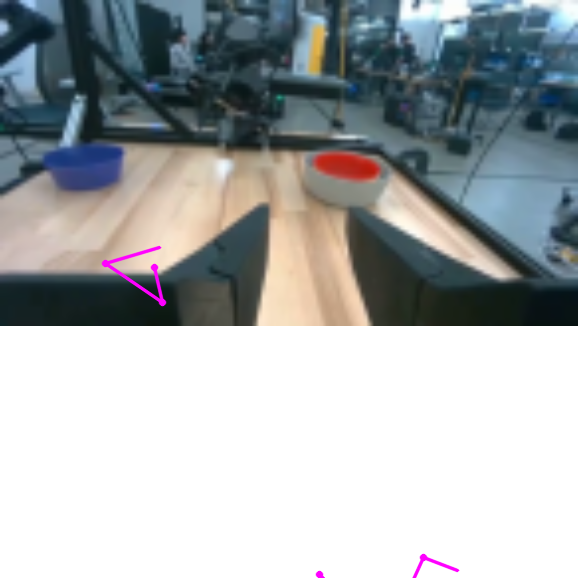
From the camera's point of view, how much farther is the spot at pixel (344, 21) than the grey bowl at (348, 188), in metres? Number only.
0.873

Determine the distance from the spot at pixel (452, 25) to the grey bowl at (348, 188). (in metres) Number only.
5.144

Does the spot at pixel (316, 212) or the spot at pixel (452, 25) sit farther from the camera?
spot at pixel (452, 25)

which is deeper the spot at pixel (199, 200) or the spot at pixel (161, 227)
spot at pixel (199, 200)

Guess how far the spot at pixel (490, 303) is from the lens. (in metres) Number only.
0.043

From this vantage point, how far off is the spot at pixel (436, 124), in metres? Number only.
4.596

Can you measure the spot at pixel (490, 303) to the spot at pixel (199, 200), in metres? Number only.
0.468

